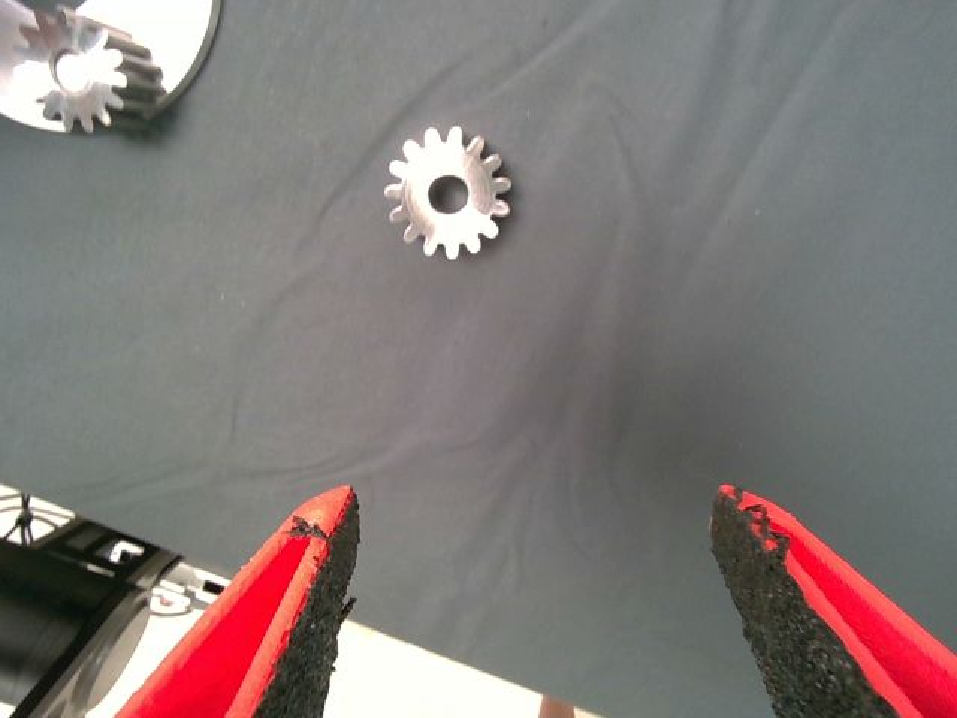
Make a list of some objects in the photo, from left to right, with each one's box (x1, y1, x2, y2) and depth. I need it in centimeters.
silver metal gear: [19, 7, 164, 133], 22.1 cm
silver metal gear: [384, 126, 511, 260], 23.7 cm

